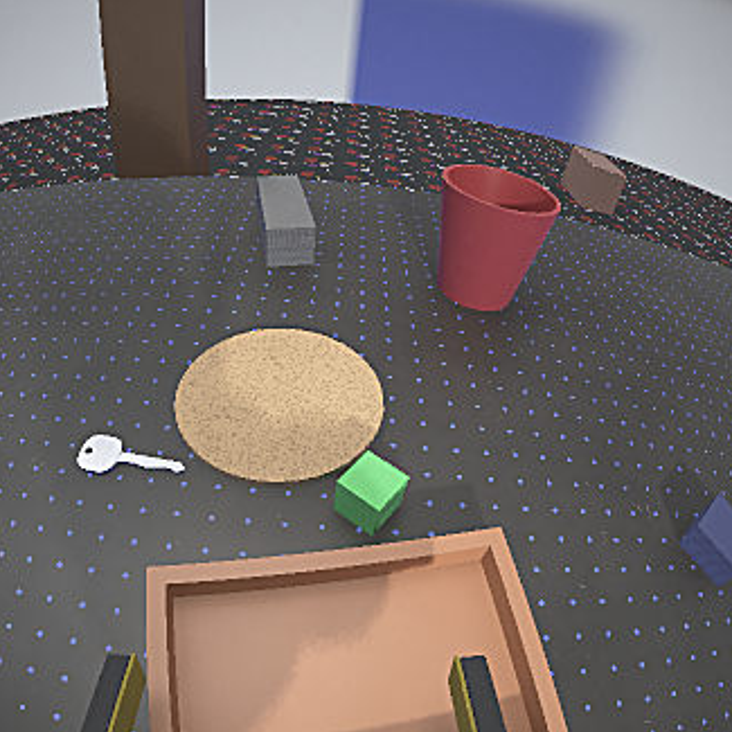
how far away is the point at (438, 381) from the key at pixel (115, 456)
~169 mm
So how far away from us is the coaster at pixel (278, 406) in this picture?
~240 mm
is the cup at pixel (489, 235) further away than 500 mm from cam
no
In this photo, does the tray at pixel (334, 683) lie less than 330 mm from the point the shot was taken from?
yes
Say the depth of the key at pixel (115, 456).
~208 mm
